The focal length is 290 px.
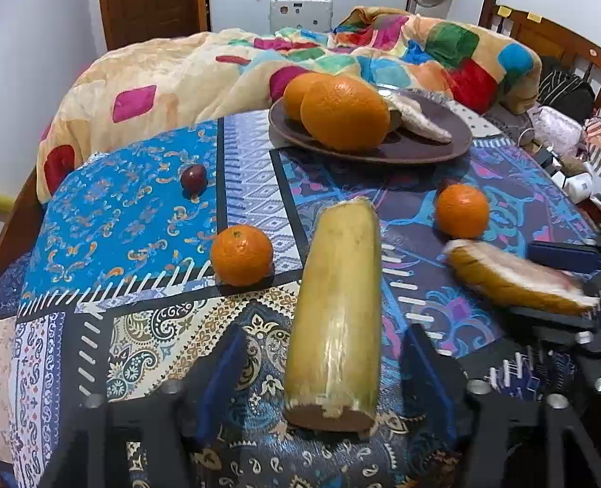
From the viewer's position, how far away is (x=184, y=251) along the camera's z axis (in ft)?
0.564

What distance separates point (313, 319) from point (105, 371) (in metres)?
0.117

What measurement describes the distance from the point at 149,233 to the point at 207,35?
2.999 ft

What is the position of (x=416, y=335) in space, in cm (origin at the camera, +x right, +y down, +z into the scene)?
(4.4, 3.5, 10.2)

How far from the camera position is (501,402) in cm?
5.5

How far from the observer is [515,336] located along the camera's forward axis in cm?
11.9

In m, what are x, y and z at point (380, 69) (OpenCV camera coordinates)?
(0.165, -0.385, 0.535)

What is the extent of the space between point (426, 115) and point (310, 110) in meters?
0.170

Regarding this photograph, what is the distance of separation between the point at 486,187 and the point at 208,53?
72.4 centimetres

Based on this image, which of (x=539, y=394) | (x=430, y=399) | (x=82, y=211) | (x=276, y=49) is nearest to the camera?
(x=430, y=399)

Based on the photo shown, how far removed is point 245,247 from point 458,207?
0.123 metres

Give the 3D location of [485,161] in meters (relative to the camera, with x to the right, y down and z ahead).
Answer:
(0.180, -0.084, 0.237)

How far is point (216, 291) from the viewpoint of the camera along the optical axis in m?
0.152

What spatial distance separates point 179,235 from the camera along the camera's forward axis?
0.181m

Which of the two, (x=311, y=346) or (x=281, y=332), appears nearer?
(x=311, y=346)

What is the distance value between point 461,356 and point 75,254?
0.263m

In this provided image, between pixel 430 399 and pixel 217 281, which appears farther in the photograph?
pixel 217 281

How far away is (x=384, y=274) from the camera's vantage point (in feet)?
0.506

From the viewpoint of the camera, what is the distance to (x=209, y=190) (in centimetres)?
21.4

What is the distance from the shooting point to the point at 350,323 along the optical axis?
101mm

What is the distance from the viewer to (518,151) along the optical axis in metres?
0.251

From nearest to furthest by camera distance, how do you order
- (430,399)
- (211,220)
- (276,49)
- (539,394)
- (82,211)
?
1. (430,399)
2. (539,394)
3. (211,220)
4. (82,211)
5. (276,49)

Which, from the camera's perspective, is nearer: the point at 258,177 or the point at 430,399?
the point at 430,399
